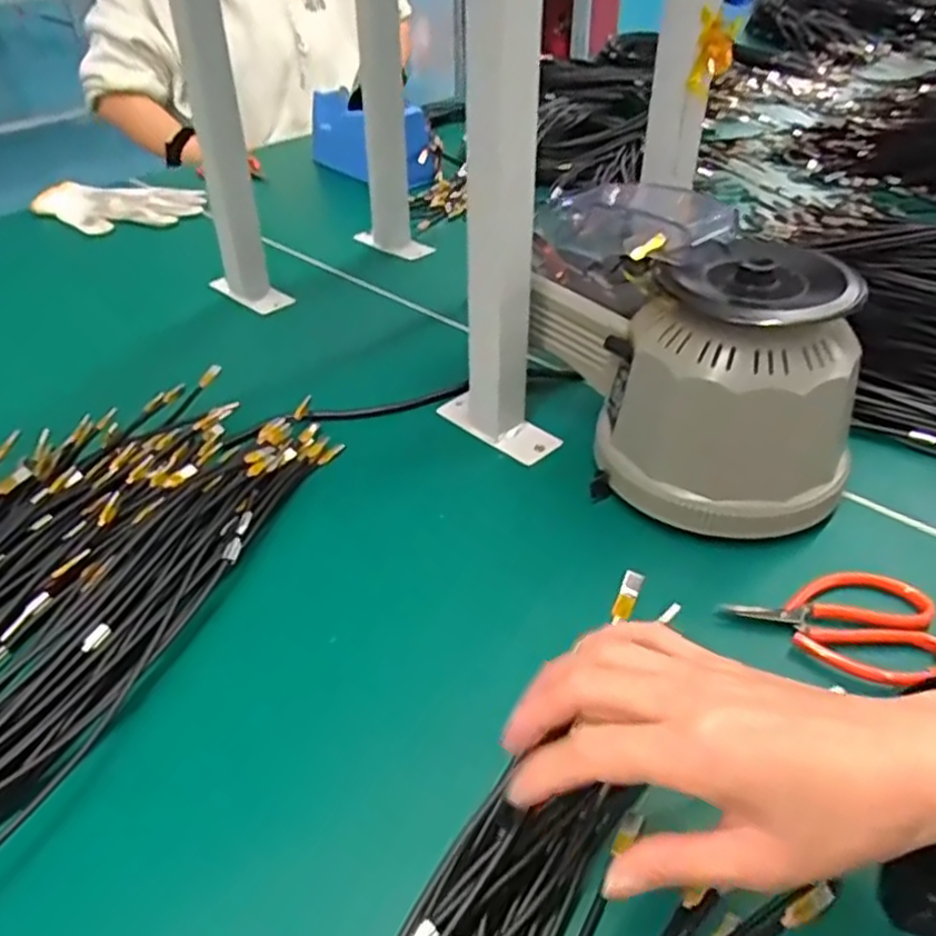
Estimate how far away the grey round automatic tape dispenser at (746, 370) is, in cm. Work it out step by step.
Endpoints: (743, 237), (741, 540)
Actual size ≈ 19.0 cm
Size in pixels = √((743 − 741)² + (540 − 237)²) = 303 px
Focal length ≈ 770 px
Distance from the camera = focal length × actual size / size in pixels = 770 × 19.0 / 303 = 48.3 cm
